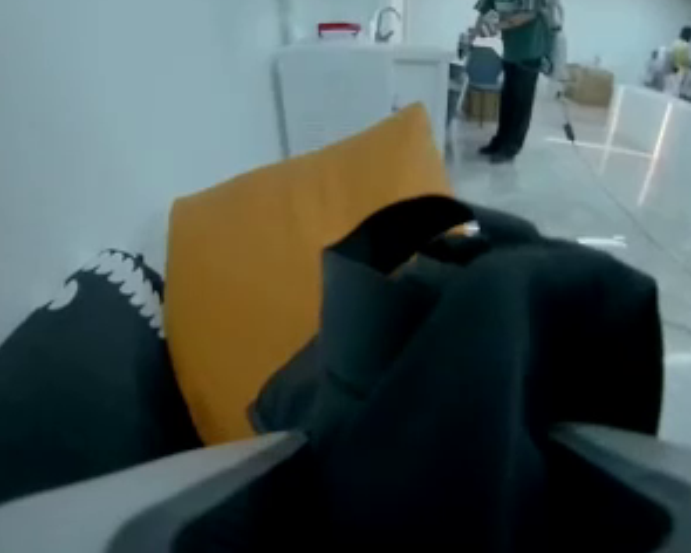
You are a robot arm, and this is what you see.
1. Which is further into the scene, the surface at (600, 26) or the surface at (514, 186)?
surface at (600, 26)
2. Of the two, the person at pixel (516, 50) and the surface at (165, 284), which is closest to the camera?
surface at (165, 284)
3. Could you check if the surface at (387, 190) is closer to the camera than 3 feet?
yep
